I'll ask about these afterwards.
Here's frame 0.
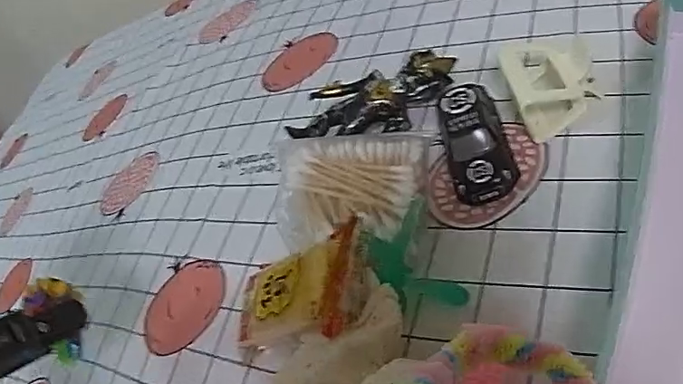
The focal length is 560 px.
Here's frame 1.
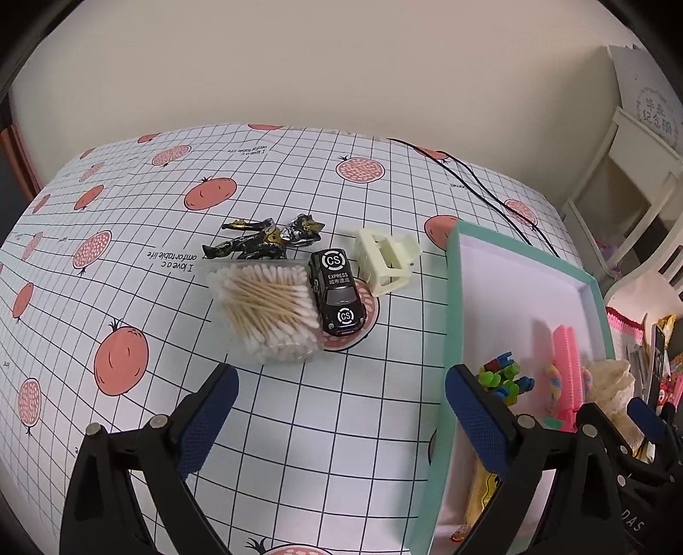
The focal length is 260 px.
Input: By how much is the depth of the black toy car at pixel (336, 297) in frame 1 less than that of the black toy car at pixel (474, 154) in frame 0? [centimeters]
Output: 7.6
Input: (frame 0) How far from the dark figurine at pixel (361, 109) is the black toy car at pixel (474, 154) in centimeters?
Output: 8.3
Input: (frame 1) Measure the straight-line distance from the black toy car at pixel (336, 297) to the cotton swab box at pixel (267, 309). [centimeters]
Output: 4.9
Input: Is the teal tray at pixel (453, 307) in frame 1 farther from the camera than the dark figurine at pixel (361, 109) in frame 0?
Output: no
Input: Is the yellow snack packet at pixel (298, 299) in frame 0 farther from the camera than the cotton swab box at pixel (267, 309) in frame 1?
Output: yes
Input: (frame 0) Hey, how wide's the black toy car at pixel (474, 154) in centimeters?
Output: 3.1
